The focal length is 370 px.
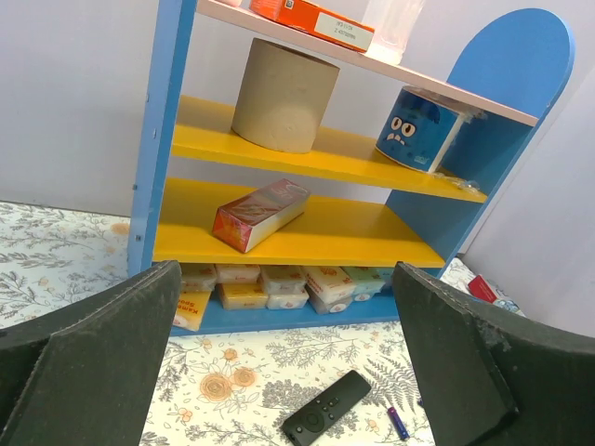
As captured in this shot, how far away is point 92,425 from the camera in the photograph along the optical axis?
0.085 meters

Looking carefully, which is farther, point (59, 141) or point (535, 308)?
point (535, 308)

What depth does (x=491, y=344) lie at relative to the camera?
0.256 ft

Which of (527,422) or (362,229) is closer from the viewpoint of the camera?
(527,422)

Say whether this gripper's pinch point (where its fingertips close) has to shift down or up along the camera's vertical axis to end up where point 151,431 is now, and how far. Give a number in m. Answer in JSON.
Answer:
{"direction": "down", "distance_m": 0.202}

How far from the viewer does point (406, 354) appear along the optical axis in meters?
0.620

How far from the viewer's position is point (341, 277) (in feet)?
2.062

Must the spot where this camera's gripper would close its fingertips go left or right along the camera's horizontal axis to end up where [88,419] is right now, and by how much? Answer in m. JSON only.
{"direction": "left", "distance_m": 0.045}

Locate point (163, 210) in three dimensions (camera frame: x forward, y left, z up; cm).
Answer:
(49.2, 17.1, 2.2)

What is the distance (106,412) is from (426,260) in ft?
1.949

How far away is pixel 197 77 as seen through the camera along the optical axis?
618mm

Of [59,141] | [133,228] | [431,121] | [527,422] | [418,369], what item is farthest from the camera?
[59,141]

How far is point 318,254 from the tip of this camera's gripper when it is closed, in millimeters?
377

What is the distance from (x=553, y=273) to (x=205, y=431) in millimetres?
832

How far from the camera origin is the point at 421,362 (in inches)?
4.64

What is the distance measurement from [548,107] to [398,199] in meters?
0.302

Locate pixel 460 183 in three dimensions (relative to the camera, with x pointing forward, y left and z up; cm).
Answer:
(55.9, -26.2, 6.6)

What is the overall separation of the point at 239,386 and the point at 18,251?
0.389 meters

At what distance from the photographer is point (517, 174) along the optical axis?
0.943 meters

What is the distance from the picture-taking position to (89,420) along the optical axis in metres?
0.084

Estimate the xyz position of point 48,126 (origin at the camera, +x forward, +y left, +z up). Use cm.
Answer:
(59.5, 39.9, 16.5)

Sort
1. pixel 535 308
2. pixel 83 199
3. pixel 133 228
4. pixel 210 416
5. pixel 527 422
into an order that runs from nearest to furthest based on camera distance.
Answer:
pixel 527 422
pixel 210 416
pixel 133 228
pixel 83 199
pixel 535 308

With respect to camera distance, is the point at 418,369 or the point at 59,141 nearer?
the point at 418,369

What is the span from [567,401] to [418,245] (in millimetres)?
631

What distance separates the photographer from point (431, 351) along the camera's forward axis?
11.0 cm

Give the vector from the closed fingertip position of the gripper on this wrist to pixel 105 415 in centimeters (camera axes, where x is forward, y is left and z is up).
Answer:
(-5.8, 4.5, -3.0)

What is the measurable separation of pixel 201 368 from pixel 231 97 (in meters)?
0.451
